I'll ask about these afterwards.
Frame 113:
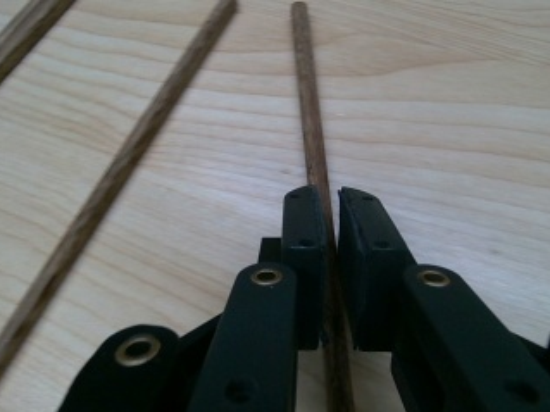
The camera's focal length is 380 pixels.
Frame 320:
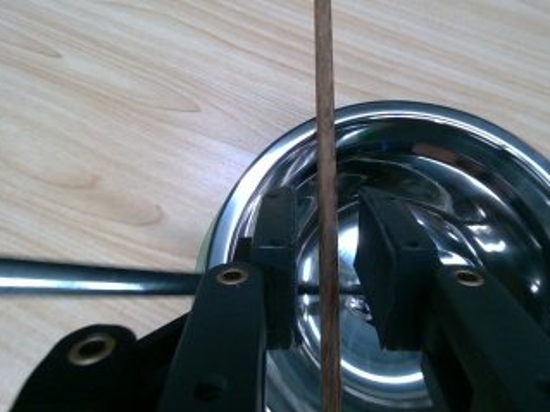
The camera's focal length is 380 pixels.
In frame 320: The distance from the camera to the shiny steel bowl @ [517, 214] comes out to 0.140 m.
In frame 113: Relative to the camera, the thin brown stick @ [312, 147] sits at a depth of 0.131 m.
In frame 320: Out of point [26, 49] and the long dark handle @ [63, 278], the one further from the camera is point [26, 49].
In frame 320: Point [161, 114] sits 0.217 m from the camera.
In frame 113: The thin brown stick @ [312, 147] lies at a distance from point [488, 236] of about 0.064 m.
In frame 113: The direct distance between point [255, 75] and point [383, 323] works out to 0.111 m.
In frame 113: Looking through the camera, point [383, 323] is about 0.077 m away.
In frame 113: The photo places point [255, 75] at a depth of 0.151 m.
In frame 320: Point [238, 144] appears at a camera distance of 0.206 m.
